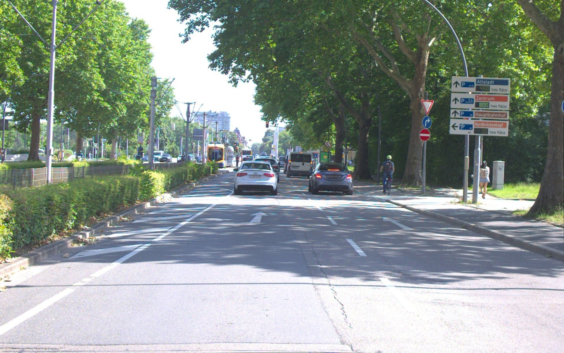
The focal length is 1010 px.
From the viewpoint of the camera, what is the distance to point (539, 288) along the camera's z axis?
14060mm

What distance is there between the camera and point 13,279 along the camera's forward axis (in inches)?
504

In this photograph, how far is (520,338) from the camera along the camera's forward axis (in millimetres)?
9640

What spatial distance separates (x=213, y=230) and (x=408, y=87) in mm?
33425

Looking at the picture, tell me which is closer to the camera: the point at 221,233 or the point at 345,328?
the point at 345,328

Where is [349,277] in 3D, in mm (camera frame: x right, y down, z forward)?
(966, 1450, 14087)

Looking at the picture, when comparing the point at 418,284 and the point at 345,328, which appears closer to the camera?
the point at 345,328

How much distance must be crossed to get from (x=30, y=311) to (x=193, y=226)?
1293cm

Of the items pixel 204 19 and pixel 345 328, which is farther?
pixel 204 19

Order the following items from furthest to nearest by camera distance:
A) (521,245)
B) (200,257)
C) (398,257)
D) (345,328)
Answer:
(521,245) > (398,257) > (200,257) > (345,328)

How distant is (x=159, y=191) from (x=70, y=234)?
50.0 ft

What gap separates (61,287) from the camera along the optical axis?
12.5 metres

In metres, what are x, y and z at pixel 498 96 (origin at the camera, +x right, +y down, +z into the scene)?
(7.93, -2.75, 36.60)

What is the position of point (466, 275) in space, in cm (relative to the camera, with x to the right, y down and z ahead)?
(282, 153, 1518)

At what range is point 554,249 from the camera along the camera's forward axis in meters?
19.8

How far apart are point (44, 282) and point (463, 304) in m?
5.37

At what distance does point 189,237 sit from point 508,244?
7.00m

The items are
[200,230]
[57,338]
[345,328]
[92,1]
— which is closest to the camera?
[57,338]

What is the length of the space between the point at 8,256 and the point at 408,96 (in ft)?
160

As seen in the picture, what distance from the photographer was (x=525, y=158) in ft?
187

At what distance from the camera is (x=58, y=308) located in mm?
10697

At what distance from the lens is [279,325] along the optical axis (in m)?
9.75

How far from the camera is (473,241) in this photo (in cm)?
2271
